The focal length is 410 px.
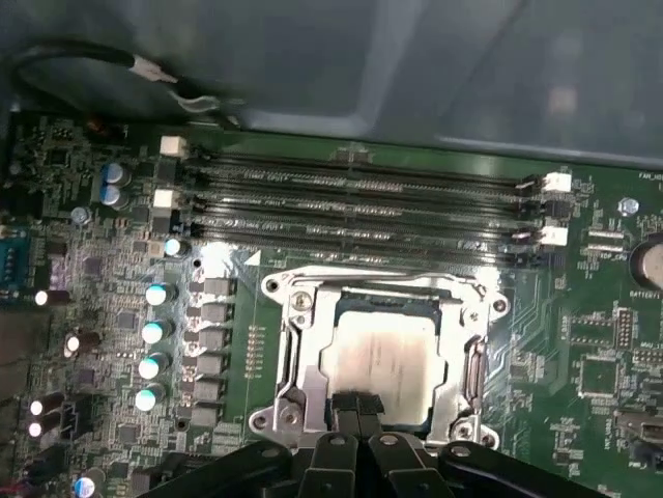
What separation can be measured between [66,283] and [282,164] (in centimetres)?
10.4

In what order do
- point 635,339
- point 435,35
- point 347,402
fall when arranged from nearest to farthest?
point 435,35 → point 347,402 → point 635,339

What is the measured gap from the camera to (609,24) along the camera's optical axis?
88 mm

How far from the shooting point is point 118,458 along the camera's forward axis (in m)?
0.170

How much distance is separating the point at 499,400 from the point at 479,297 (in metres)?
0.045

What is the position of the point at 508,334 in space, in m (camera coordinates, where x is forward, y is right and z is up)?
(0.174, 0.075, -0.034)

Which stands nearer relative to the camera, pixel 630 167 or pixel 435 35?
pixel 435 35

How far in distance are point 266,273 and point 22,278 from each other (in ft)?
0.335

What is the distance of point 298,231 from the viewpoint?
0.567ft

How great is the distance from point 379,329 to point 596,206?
0.357 feet

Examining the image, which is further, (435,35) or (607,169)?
(607,169)

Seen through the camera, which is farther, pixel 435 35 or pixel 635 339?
pixel 635 339

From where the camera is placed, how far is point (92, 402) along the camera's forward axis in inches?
6.71

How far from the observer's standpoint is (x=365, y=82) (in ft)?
0.424

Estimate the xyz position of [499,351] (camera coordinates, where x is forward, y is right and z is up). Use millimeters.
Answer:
(174, 72, -41)

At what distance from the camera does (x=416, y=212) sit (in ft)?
0.567

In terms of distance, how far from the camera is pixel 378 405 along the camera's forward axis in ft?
0.500

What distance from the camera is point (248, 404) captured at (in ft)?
0.561

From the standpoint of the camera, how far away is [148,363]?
163mm

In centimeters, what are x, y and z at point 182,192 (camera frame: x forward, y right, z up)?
(16.1, -5.9, 2.4)

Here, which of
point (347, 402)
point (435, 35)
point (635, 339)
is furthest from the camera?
point (635, 339)

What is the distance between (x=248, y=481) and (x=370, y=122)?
0.129m

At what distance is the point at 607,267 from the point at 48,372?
0.796 ft
